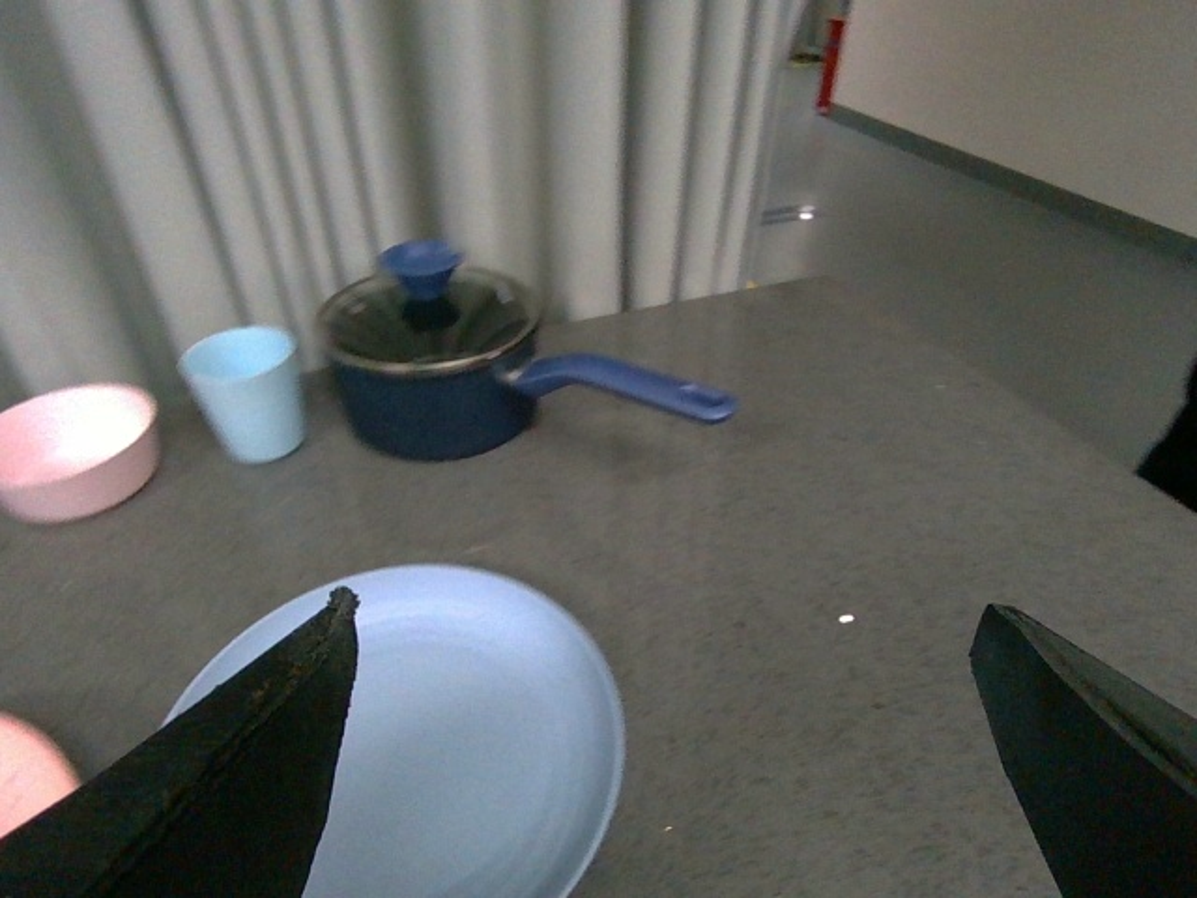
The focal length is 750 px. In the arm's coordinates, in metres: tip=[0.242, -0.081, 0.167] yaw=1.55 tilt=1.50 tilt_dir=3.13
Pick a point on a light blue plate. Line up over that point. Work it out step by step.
Light blue plate: at (479, 767)
Where the gripper would land: below the picture
Offset right in the picture ~ -0.074 m
Offset up in the picture ~ 0.144 m
Picture right, in the arm's axes = (cos(yaw), sin(yaw)) = (cos(1.55), sin(1.55)) = (0.021, 1.000)
Picture up, in the arm's axes = (-sin(yaw), cos(yaw)) = (-1.000, 0.021)
Move = offset right * picture right + offset up * picture up = -0.074 * (0.021, 1.000) + 0.144 * (-1.000, 0.021) = (-0.146, -0.071) m
Target = tip + move = (0.242, -0.081) + (-0.146, -0.071) = (0.096, -0.152) m
Distance to move = sqrt((-0.146)**2 + (-0.071)**2) = 0.162 m
Lined up to begin with (within 0.02 m)? 0.162 >= 0.02, so no
